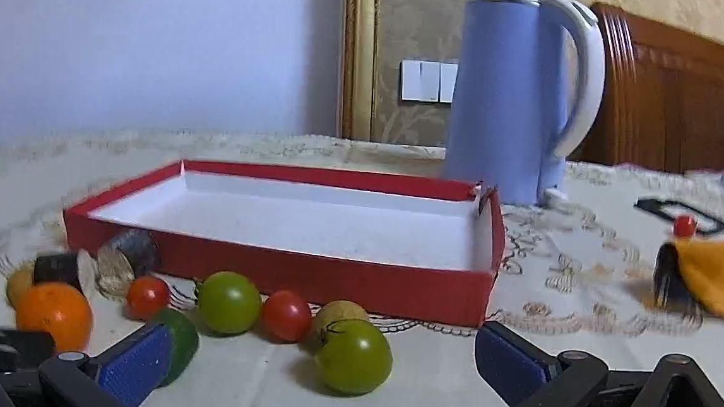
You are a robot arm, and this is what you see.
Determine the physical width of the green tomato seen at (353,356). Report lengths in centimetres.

3.3 cm

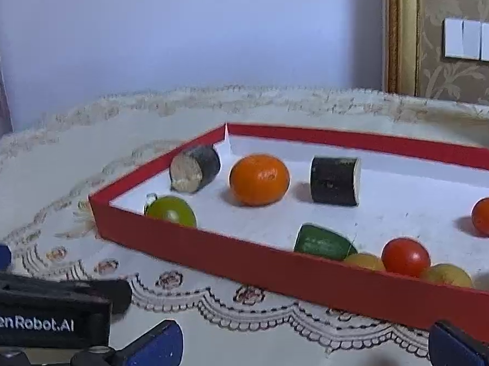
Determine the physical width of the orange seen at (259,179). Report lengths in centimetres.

4.6 cm

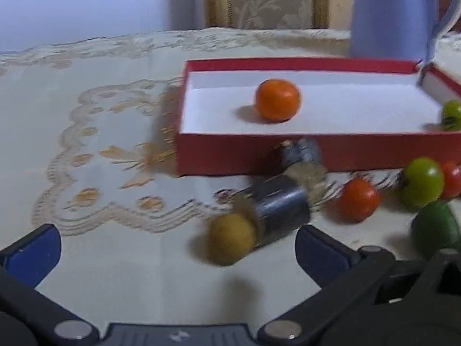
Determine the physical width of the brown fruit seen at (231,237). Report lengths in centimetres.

2.8 cm

